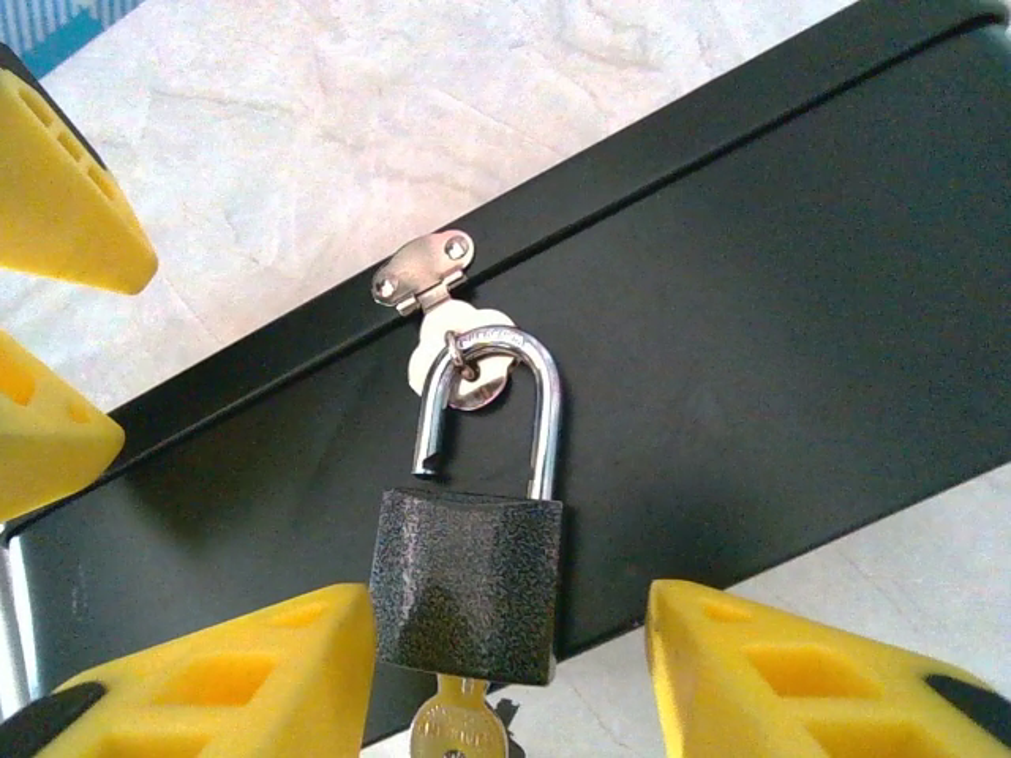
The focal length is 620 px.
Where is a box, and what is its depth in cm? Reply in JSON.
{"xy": [759, 316], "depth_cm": 11.2}
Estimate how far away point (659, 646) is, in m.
0.086
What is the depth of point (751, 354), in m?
0.110
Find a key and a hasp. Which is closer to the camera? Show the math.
Key: at (449, 730), depth ≈ 9.6 cm
Hasp: at (424, 272), depth ≈ 12.4 cm
Depths: 9.6 < 12.4
Closer: key
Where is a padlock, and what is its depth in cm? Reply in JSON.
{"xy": [468, 577], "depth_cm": 9.3}
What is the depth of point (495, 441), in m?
0.111
